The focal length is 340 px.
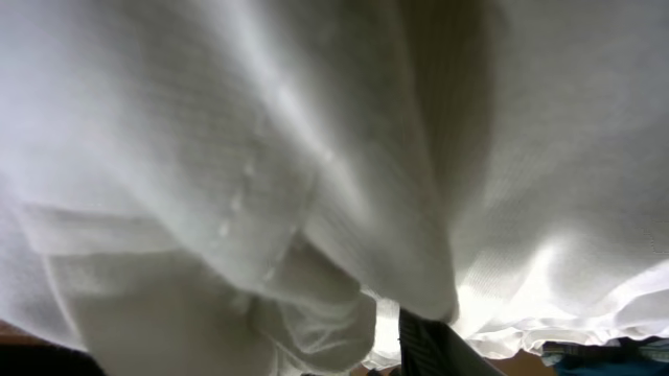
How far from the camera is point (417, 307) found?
8.4 centimetres

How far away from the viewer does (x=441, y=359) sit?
0.060 meters
